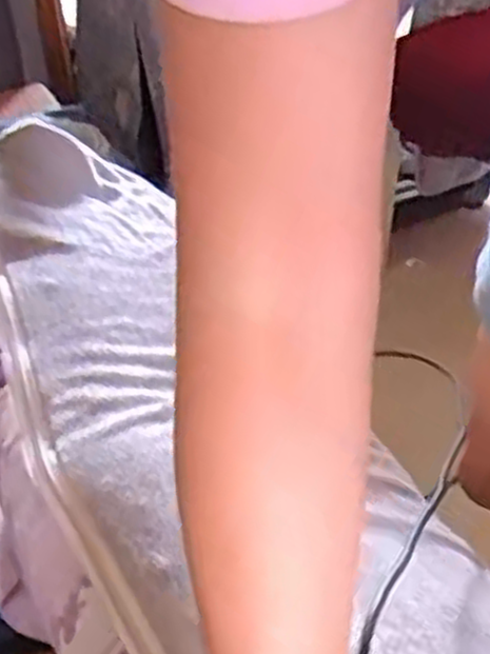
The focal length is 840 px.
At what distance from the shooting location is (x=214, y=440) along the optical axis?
0.266 meters

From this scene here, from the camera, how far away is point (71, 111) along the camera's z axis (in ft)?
6.660

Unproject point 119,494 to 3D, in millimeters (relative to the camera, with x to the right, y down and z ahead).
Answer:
(-78, 104, 505)

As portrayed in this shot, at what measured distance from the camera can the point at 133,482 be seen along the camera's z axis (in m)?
0.511

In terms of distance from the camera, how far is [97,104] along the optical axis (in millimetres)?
2050

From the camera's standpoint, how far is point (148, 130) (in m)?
1.928

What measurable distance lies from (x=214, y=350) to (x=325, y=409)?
42 mm

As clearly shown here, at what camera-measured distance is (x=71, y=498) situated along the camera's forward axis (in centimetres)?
50.7

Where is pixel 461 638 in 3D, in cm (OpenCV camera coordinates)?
(12.2, 17.9, 47.5)

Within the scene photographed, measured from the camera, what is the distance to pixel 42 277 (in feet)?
2.258

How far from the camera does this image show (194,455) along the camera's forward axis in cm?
27.0

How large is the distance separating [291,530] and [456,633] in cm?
25.9

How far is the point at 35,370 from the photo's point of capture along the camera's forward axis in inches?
23.79

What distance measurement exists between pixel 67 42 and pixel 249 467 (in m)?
2.207

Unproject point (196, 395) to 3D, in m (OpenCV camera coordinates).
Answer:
(-0.016, 0.023, 0.268)

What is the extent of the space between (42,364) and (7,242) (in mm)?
166
